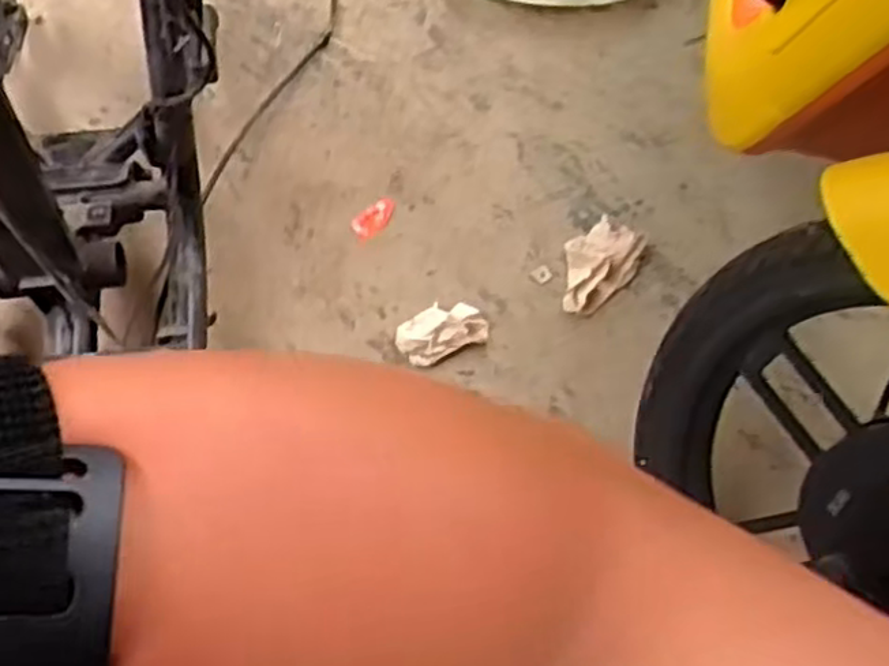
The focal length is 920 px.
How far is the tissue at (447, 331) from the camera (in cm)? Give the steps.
Edge pixels: (397, 350), (482, 314)
Physical span: about 8.4 cm
Span in pixels = sqrt((482 - 397)^2 + (350 - 314)^2) = 92 px
Distance from the camera = focal length * physical span / span in pixels = 920 * 8.4 / 92 = 84.0 cm
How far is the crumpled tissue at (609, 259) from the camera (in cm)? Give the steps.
Edge pixels: (562, 308), (645, 238)
Physical span: about 10.3 cm
Span in pixels = sqrt((645 - 562)^2 + (308 - 238)^2) = 109 px
Distance from the camera = focal length * physical span / span in pixels = 920 * 10.3 / 109 = 86.9 cm
